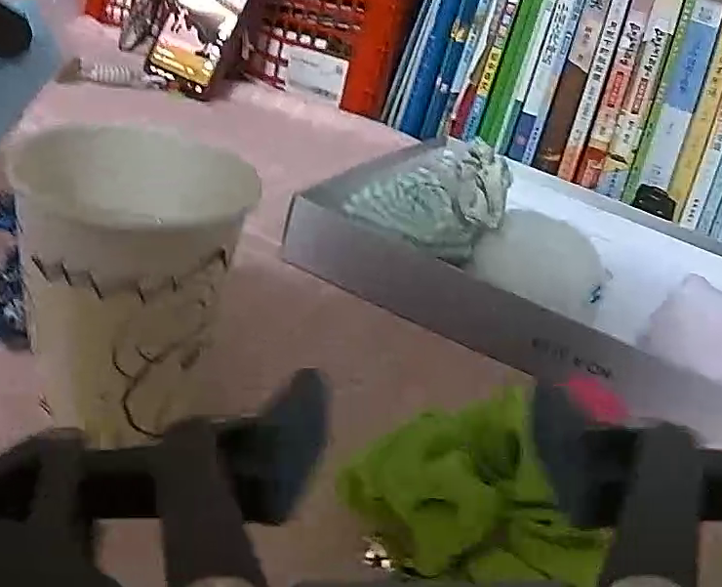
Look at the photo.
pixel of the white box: <444, 293>
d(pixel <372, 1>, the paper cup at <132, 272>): 458 mm
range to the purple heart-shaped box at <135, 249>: no purple heart-shaped box in view
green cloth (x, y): <454, 497>
